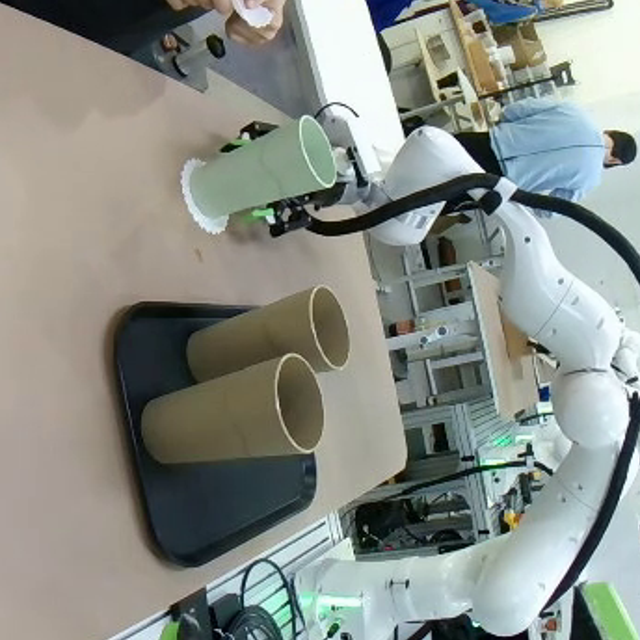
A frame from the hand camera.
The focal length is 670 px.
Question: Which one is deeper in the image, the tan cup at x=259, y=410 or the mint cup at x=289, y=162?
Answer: The mint cup sits farther back.

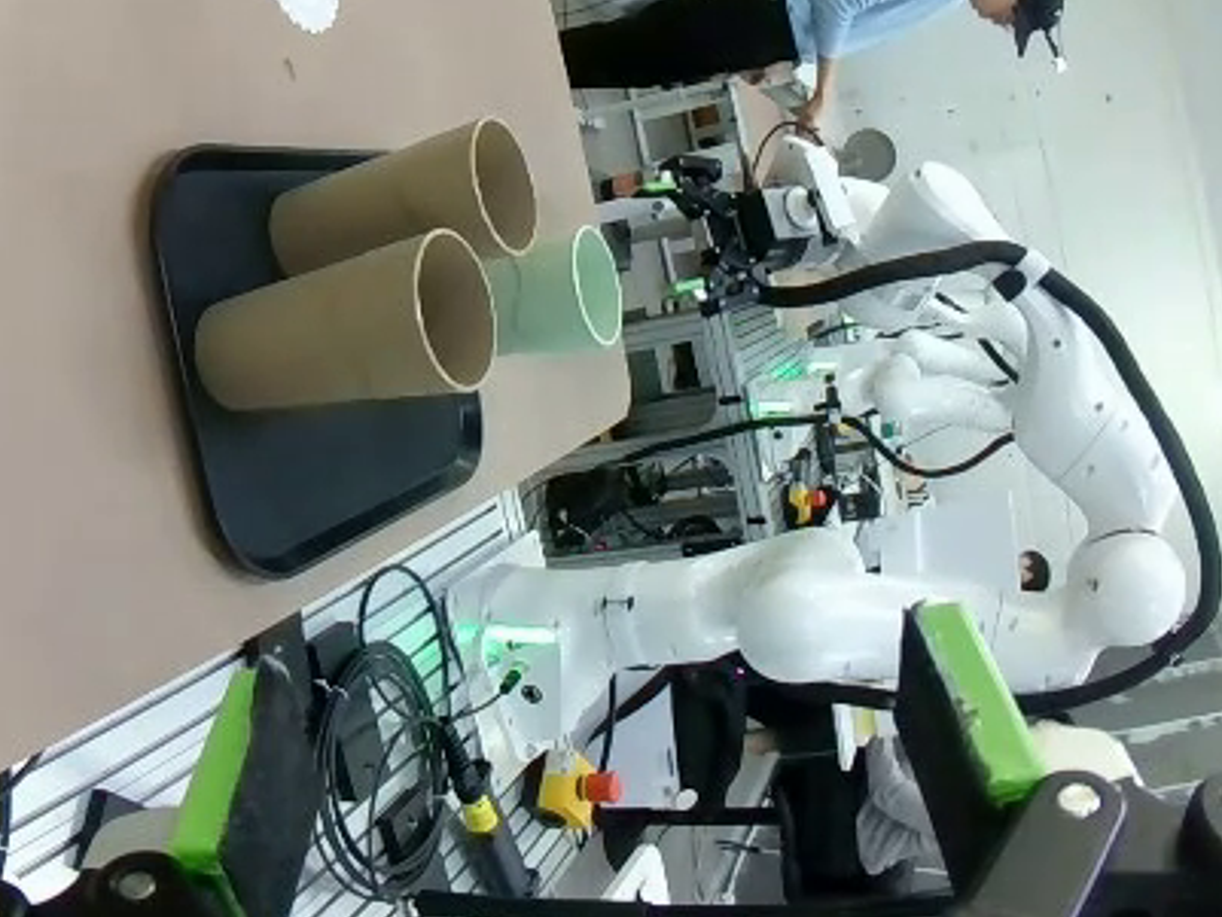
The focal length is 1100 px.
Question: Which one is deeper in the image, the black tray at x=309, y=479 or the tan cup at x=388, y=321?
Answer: The black tray sits farther back.

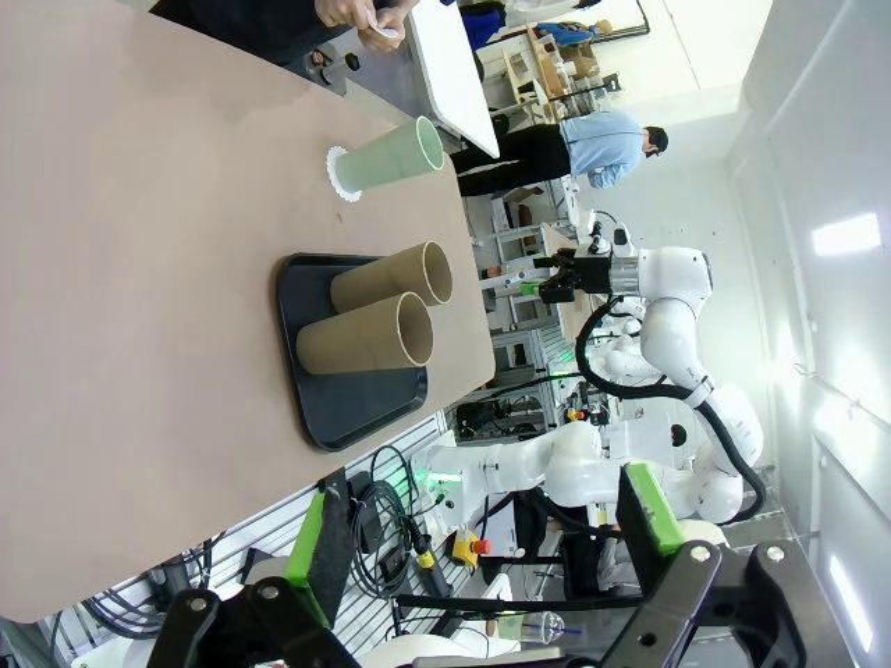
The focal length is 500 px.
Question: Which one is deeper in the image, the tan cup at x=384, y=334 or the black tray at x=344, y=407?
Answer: The black tray sits farther back.

